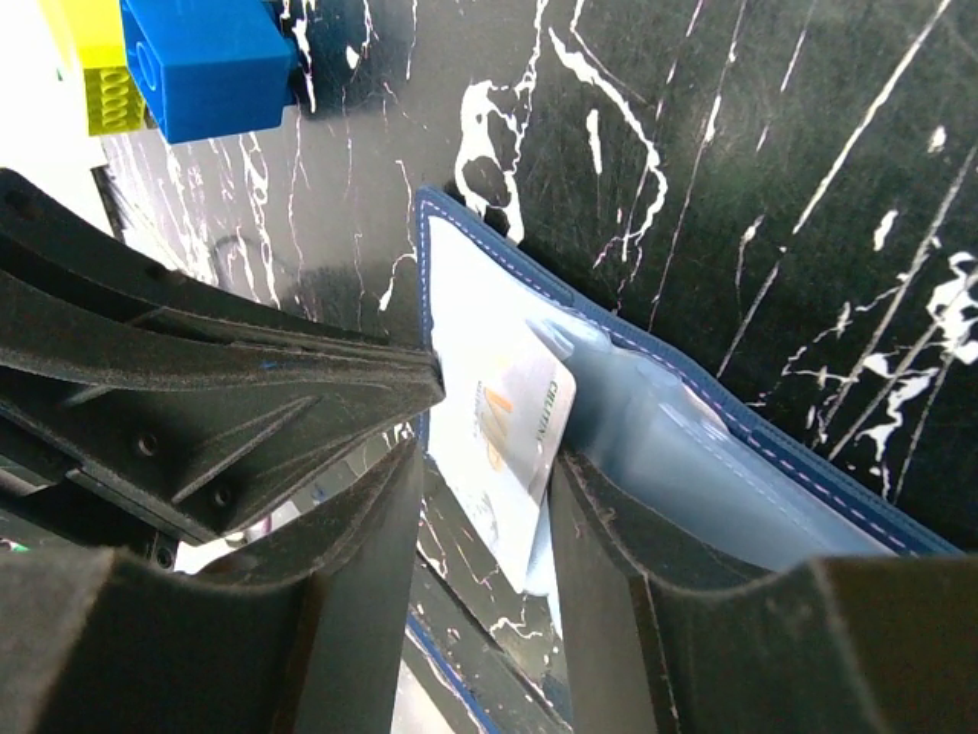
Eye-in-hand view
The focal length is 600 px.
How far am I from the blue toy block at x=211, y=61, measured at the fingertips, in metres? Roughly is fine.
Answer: 0.14 m.
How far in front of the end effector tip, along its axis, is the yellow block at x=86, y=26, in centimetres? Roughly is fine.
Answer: 24 cm.
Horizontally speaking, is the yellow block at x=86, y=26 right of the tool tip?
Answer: No.
